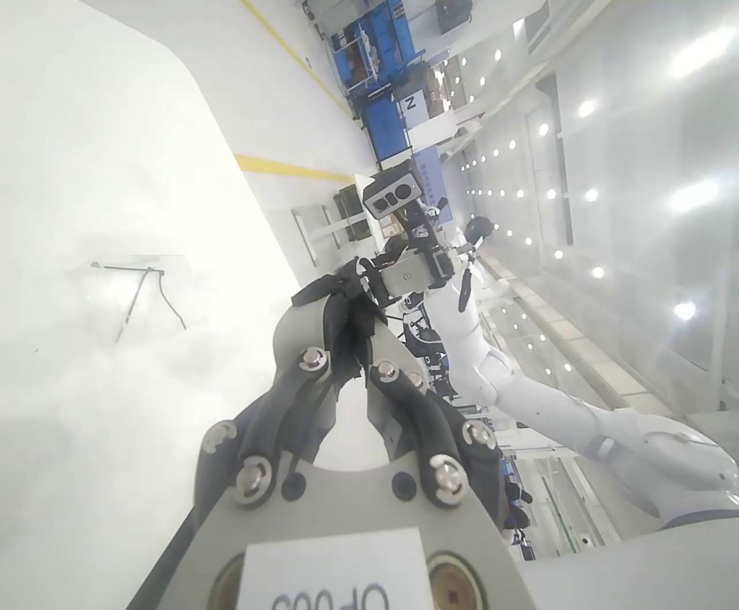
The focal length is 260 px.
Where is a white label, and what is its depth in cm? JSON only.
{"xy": [333, 569], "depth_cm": 4.6}
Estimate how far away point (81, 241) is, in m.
0.27
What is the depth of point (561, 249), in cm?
528.0
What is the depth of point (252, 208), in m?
0.56
